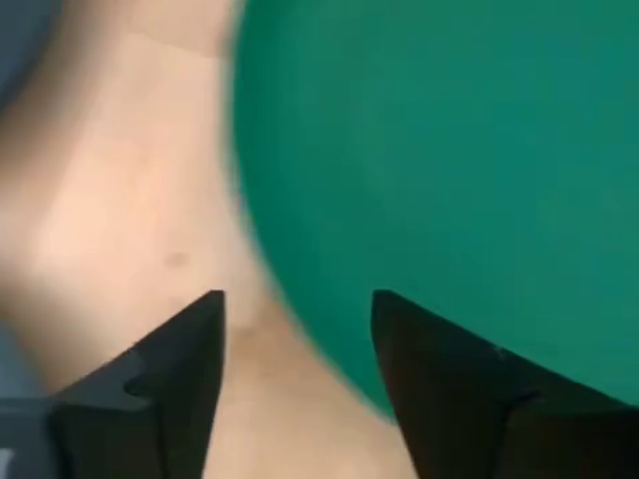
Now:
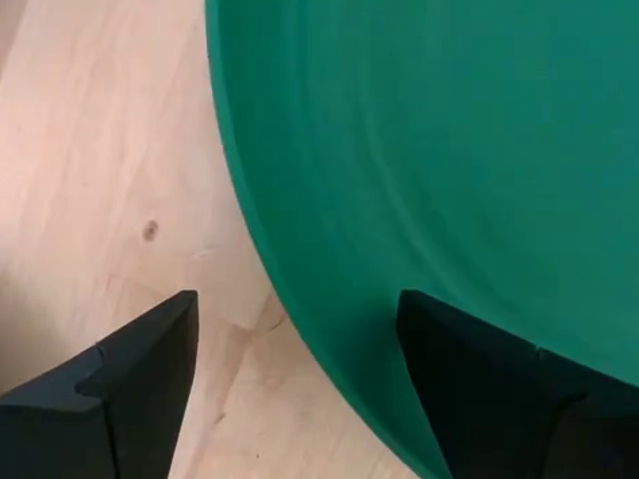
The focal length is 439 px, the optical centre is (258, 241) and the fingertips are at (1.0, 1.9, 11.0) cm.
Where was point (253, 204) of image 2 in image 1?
[255, 228]
